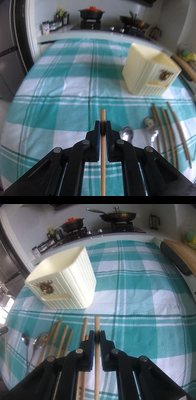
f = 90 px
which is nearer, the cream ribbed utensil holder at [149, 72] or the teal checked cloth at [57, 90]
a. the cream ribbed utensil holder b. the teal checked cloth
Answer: a.
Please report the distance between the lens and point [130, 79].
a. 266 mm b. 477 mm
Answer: a.
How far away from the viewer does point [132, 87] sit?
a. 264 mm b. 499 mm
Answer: a.
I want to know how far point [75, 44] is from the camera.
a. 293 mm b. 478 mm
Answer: b.
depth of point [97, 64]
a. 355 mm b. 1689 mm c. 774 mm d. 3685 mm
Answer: a.
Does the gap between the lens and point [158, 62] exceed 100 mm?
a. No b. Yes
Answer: b.
